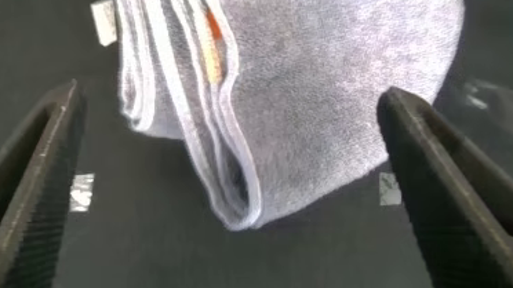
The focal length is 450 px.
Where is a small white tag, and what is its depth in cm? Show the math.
Location: (104, 7)
Opposite edges: (101, 1), (111, 43)
Size in the image = √((111 − 101)² + (43 − 1)²) = 43 px
Physical size ≈ 2.6 cm
Depth = focal length × physical size / size in the image = 450 × 2.6 / 43 = 27.2 cm
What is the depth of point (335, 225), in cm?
33.8
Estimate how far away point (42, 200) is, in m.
0.093
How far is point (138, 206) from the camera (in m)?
0.303
